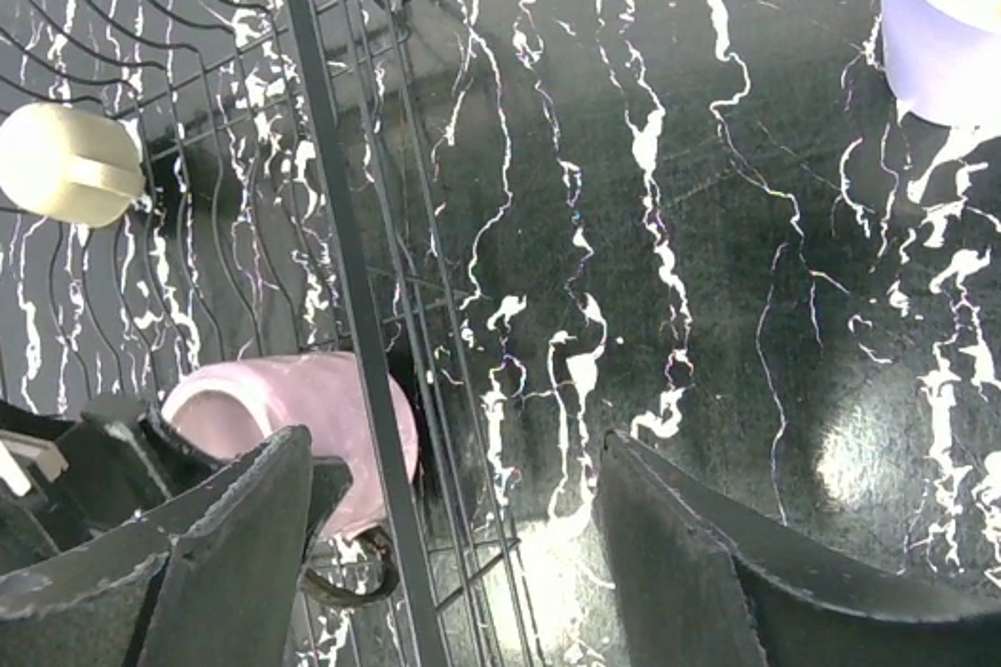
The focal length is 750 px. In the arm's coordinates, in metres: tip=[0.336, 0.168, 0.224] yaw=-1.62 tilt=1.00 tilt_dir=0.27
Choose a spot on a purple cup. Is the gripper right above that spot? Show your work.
Purple cup: pixel (963, 67)
Where the gripper would land: (656, 416)
Error right in the picture ≈ 0.108 m
Error up in the picture ≈ 0.104 m
Picture right, in the arm's axes = (cos(yaw), sin(yaw)) = (cos(-1.62), sin(-1.62)) = (-0.049, -0.999)
Picture up, in the arm's axes = (-sin(yaw), cos(yaw)) = (0.999, -0.049)
Move = error right · picture right + error up · picture up = 0.108 · (-0.049, -0.999) + 0.104 · (0.999, -0.049) = (0.099, -0.113) m
Target = tip + move = (0.336, 0.168) + (0.099, -0.113) = (0.435, 0.055) m
Distance to move = √(0.099² + (-0.113)²) = 0.150 m
Lined up (within 0.02 m)? 0.150 ≥ 0.02, so no
